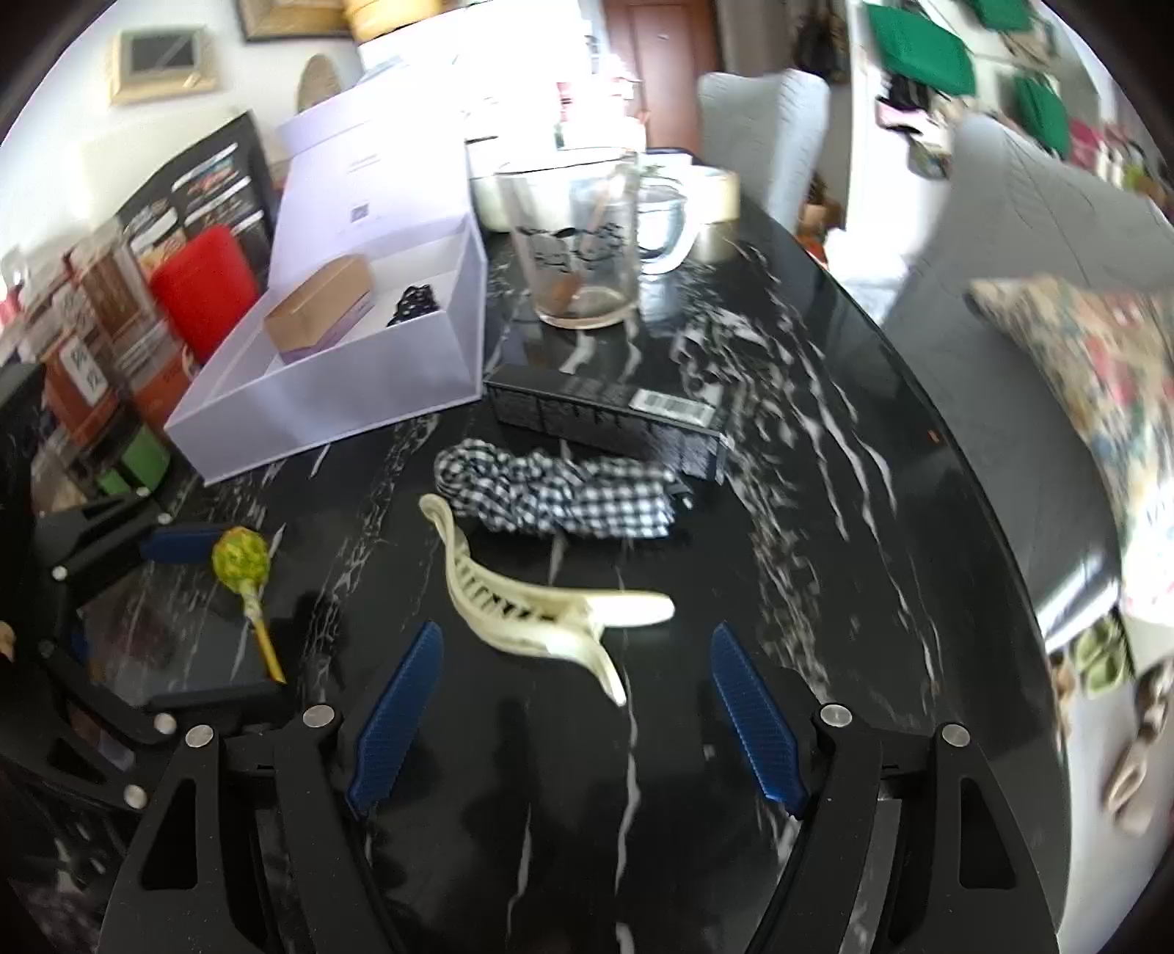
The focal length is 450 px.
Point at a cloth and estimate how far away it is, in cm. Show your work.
Position in the image: (557, 492)
Opposite edges: (434, 481), (690, 504)
Size in pixels = √((690 − 434)² + (504 − 481)²) = 257 px
Real size ≈ 9.7 cm
Depth = focal length × real size ÷ size in pixels = 450 × 9.7 ÷ 257 = 17.0 cm
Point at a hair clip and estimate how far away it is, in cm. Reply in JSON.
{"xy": [539, 609], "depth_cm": 14.0}
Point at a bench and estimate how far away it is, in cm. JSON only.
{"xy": [807, 514], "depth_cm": 16.8}
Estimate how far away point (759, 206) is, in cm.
43.3
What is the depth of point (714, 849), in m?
0.100
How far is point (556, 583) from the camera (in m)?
0.167
